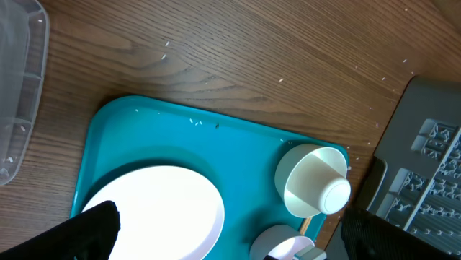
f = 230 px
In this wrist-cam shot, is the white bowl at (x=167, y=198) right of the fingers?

Nope

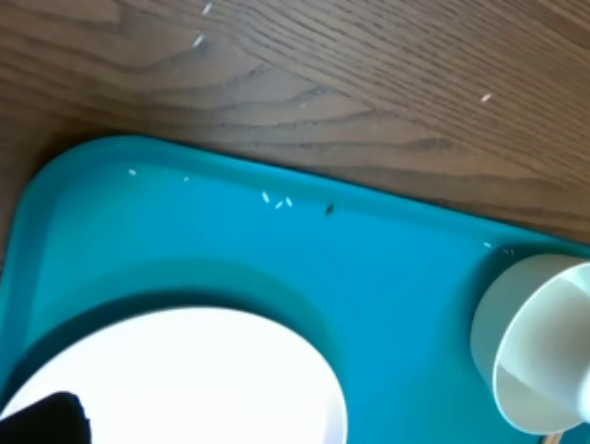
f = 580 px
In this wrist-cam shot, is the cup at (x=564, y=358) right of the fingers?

Yep

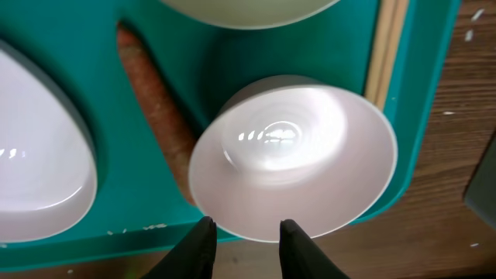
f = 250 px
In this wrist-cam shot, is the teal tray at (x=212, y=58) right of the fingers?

Nope

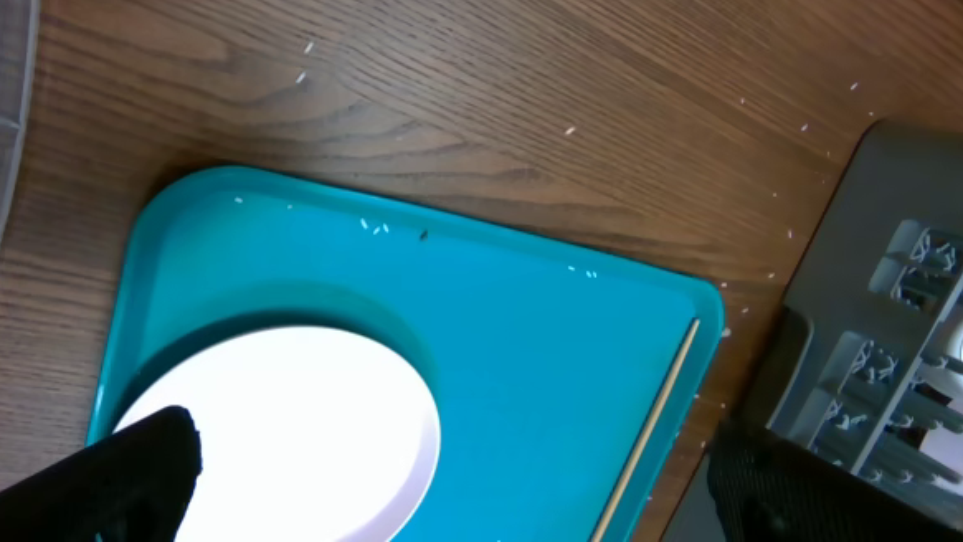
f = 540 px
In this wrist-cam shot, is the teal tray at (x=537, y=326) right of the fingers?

Yep

